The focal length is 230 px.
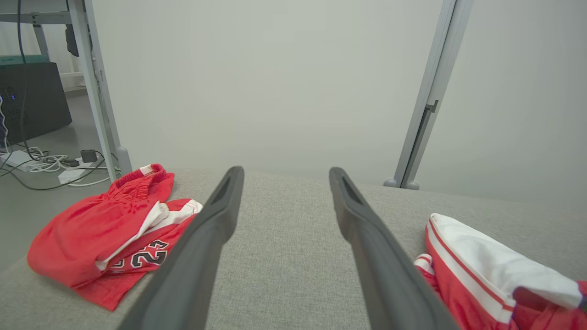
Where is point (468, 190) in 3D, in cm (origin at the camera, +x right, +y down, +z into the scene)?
(56.5, 10.0, 71.2)

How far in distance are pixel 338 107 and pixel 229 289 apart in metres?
0.557

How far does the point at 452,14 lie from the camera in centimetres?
53.9

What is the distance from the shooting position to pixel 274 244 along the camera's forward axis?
27.5cm

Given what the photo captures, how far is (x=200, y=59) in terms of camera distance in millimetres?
649

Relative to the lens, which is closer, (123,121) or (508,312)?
(508,312)

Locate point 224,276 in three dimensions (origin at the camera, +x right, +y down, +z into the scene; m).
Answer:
(-0.072, 0.122, 0.233)

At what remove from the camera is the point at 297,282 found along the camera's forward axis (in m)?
0.230

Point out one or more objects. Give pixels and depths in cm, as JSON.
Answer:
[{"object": "numbered garment", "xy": [106, 229], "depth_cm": 23.5}]

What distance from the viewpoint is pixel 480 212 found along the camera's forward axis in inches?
14.79

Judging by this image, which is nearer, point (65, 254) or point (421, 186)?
point (65, 254)

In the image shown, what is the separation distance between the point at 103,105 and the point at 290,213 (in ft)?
3.140

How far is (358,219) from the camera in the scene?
0.076 metres

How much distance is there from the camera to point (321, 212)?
340 mm

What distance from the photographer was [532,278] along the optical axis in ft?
0.524

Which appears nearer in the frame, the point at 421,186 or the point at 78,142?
the point at 421,186

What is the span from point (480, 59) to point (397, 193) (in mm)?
453

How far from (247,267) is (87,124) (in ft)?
6.504
